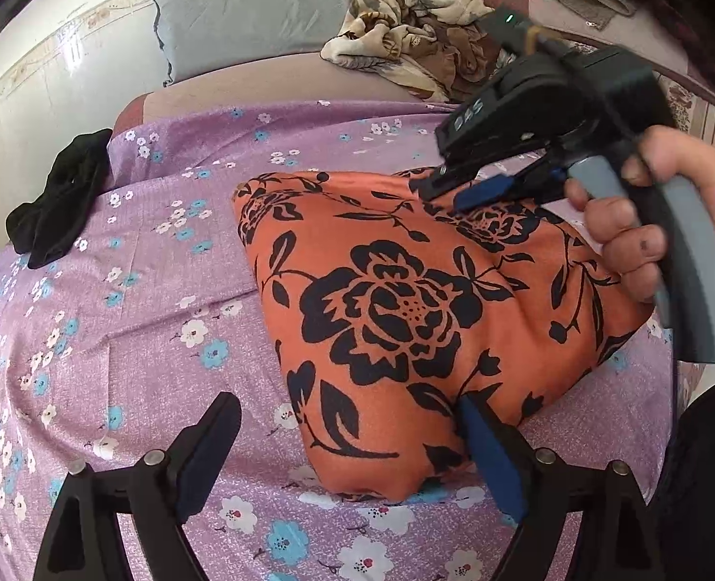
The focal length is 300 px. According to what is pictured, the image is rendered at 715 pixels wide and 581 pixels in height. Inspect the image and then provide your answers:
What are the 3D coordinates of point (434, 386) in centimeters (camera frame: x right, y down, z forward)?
(2.8, 3.4, 10.2)

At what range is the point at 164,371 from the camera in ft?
0.55

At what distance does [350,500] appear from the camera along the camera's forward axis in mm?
109

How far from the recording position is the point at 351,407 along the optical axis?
9.4 cm

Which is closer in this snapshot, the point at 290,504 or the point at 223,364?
the point at 290,504

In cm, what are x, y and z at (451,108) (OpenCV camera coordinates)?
(23.2, -44.9, 61.2)

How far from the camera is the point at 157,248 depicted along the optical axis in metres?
0.28

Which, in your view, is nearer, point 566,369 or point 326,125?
point 566,369

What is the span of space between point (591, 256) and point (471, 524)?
0.523 feet

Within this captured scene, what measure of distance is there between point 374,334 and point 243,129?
548 mm

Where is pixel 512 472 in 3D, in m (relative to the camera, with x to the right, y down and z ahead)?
(0.043, 0.048, 0.062)

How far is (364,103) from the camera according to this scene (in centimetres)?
52.8

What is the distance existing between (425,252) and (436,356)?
0.06 metres

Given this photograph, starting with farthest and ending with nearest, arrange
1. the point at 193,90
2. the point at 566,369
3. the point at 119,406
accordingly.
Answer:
the point at 193,90
the point at 119,406
the point at 566,369

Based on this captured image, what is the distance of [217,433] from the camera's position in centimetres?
8.2

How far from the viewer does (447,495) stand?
0.358 ft

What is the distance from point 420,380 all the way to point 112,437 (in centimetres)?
18.9

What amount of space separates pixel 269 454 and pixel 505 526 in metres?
0.12

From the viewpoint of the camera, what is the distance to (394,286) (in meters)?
0.13

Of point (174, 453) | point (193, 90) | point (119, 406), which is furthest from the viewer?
point (193, 90)

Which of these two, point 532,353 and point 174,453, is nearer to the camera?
point 174,453

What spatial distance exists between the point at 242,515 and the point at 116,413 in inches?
4.72

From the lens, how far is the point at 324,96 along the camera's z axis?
50.9 centimetres
